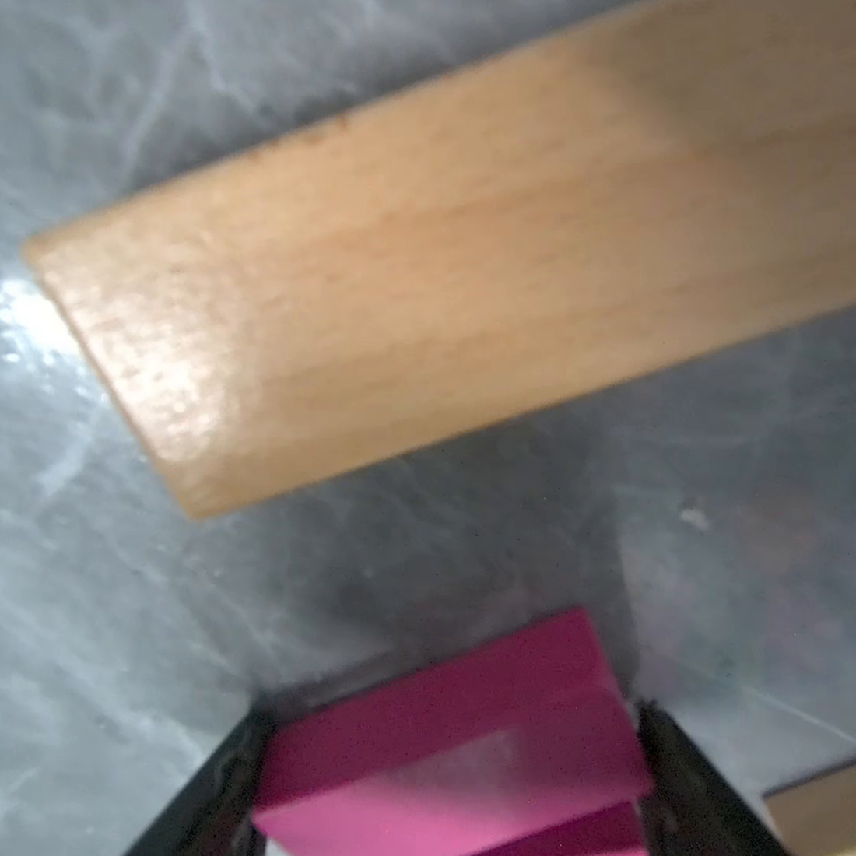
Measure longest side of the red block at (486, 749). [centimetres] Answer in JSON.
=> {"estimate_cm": 6.0}
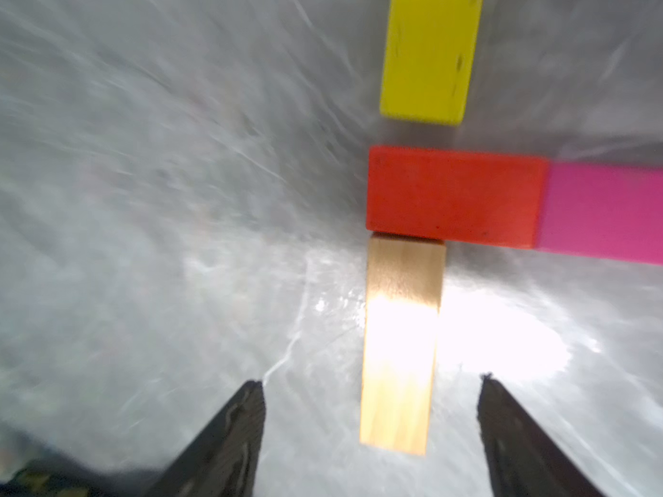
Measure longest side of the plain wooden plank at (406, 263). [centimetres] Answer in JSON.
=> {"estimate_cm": 8.8}
